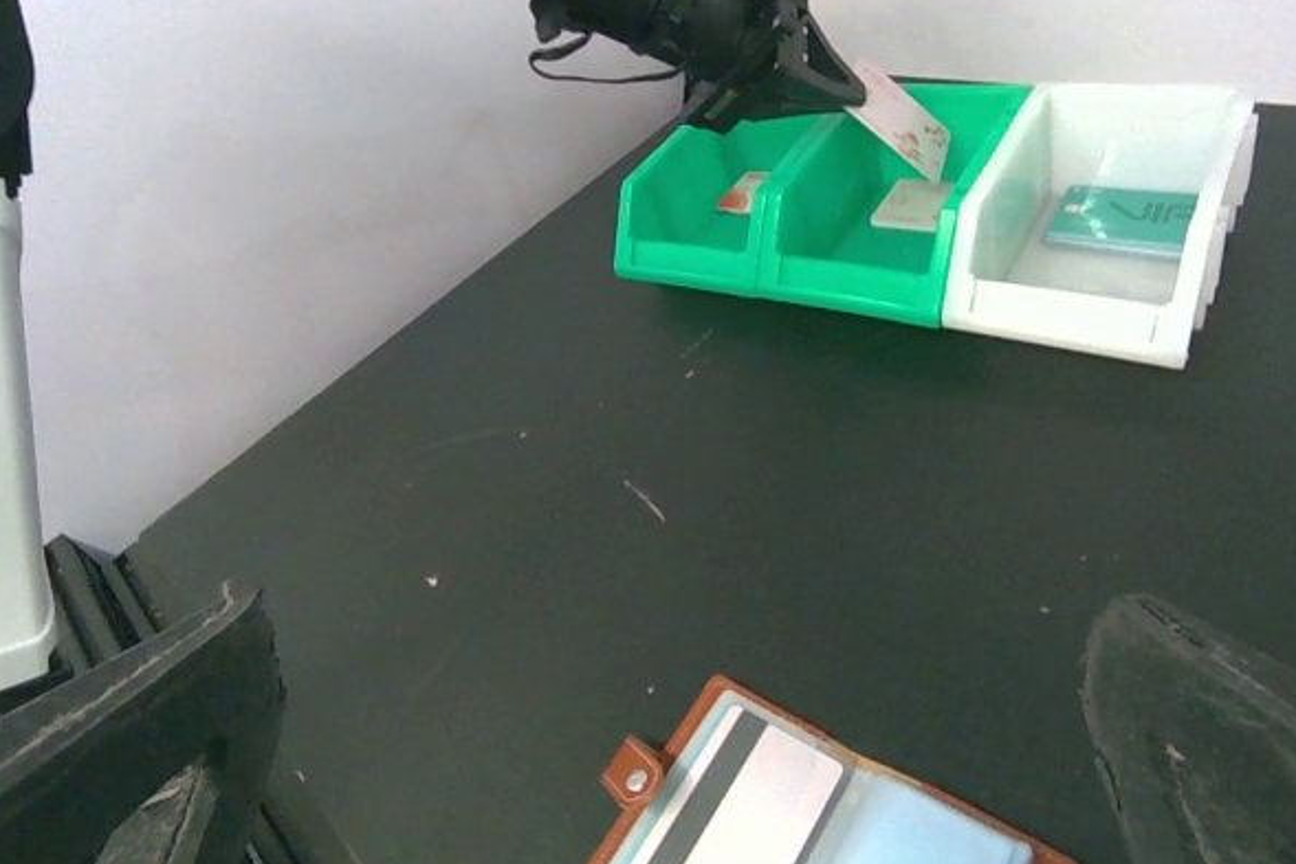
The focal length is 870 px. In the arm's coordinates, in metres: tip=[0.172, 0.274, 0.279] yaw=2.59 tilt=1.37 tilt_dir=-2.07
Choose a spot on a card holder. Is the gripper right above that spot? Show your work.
Card holder: pixel (747, 788)
Where the gripper would land: below the image
Gap right in the image ~ -0.049 m
Gap up in the image ~ 0.106 m
Image right, in the arm's axes = (cos(yaw), sin(yaw)) = (cos(2.59), sin(2.59)) = (-0.852, 0.524)
Image up, in the arm's axes = (-sin(yaw), cos(yaw)) = (-0.524, -0.852)
Move = gap right * image right + gap up * image up = -0.049 * (-0.852, 0.524) + 0.106 * (-0.524, -0.852) = (-0.014, -0.116) m
Target = tip + move = (0.172, 0.274) + (-0.014, -0.116) = (0.158, 0.158) m
Length of the move = sqrt((-0.014)**2 + (-0.116)**2) = 0.117 m
Lined up (within 0.02 m)? 0.117 >= 0.02, so no
